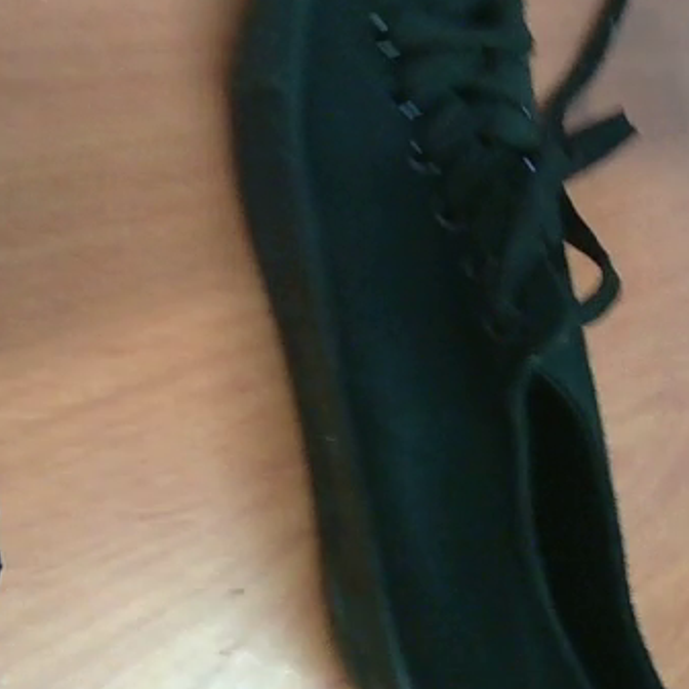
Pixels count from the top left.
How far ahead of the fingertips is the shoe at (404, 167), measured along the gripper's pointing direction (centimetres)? 11.5
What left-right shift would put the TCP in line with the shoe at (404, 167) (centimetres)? 1.0 right
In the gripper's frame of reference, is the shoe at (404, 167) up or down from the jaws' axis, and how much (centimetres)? 0.2 up
